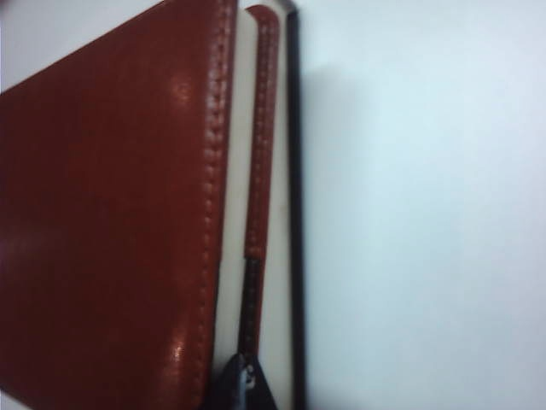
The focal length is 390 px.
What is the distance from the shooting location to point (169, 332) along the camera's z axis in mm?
101

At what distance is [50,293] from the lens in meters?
0.138

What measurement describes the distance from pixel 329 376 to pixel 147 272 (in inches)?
2.58

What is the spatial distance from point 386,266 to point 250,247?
1.63 inches

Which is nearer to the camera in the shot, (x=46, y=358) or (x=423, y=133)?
(x=423, y=133)

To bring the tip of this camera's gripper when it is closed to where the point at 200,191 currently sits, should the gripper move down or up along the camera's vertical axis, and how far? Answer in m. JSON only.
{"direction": "up", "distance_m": 0.040}

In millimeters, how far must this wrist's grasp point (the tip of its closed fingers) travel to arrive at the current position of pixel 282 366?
32

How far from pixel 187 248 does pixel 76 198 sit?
5.8cm

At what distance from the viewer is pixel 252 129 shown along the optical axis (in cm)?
11.1

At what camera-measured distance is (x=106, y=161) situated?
0.410 feet

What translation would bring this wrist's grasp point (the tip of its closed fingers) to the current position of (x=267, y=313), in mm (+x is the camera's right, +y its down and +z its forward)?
(6, -5, 20)

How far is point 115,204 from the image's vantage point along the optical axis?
0.395 ft

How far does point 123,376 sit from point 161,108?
77 mm

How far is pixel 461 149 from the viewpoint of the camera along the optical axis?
106mm

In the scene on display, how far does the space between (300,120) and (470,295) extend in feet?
0.255

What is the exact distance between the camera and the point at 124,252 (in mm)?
115

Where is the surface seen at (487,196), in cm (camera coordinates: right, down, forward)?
(5.4, -0.2, 10.0)

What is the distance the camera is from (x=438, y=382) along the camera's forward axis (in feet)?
0.339

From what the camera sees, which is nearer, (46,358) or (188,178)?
(188,178)

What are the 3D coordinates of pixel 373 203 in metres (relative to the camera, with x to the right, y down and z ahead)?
(0.030, 0.000, 0.120)

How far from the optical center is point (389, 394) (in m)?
0.111

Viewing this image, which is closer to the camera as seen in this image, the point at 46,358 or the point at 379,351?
the point at 379,351

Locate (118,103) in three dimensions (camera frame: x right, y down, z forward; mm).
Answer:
(-51, -32, 124)

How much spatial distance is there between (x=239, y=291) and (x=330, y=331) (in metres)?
0.038

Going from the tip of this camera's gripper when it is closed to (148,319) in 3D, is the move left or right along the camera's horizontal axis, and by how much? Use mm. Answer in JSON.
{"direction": "left", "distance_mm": 26}
